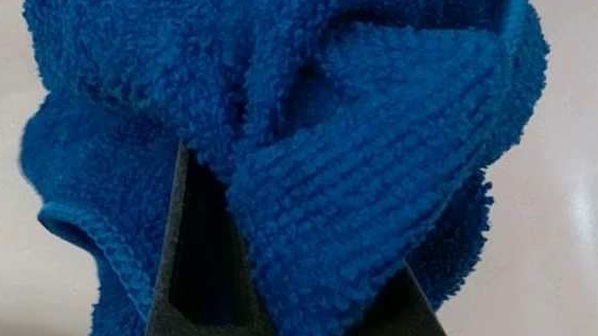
Seen from the camera, the point at (525, 265) lies at a depth of 0.396 meters.
The z-distance from the camera to the point at (468, 311) is 0.397 meters.
In the depth comparison of the point at (514, 329) and the point at (20, 265), the closer one is the point at (514, 329).
The distance from the camera to the point at (1, 311) comes out to 0.452 meters.
The segment joining the point at (578, 66) and the point at (525, 265) has a length of 0.116 meters.
The scene depth at the point at (578, 66) is 0.404 meters.
Taking depth into account, the point at (1, 311) and the point at (542, 250) are 0.345 meters apart.
